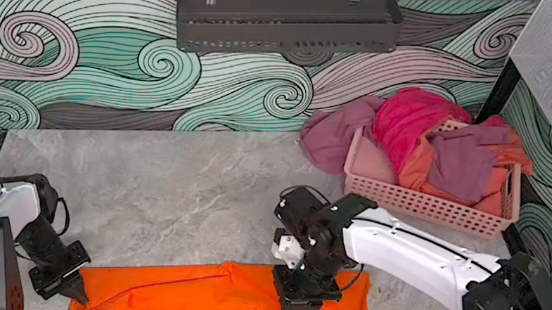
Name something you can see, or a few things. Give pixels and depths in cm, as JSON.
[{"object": "magenta pink t-shirt", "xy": [403, 117], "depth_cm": 110.6}, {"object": "coral salmon t-shirt", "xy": [414, 172], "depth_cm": 108.9}]
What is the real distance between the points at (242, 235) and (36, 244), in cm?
42.1
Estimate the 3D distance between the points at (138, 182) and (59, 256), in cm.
33.9
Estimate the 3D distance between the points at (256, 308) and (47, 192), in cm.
41.9
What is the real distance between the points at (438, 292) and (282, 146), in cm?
70.7
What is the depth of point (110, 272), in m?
0.980
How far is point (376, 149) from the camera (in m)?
1.196
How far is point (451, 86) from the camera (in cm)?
117.7
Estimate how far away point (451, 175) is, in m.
1.094
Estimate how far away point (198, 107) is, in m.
1.215
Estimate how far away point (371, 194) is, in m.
1.076
